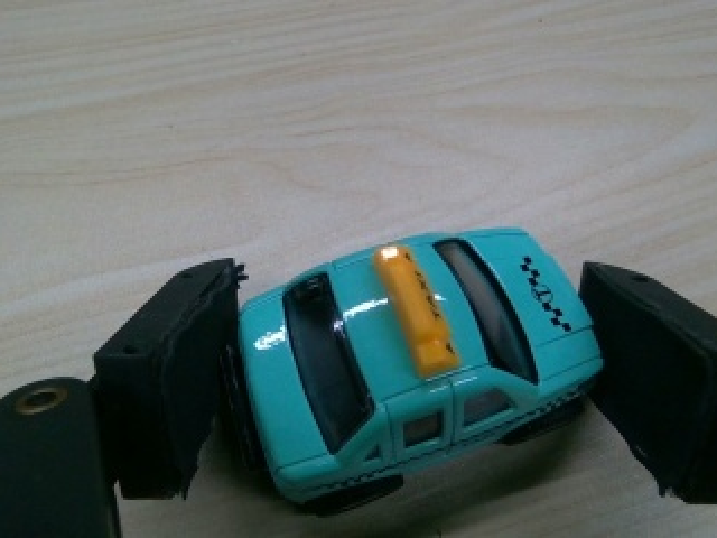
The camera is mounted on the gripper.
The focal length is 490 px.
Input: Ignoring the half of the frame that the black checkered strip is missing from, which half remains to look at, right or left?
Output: right
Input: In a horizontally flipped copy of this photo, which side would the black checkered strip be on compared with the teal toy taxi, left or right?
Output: left
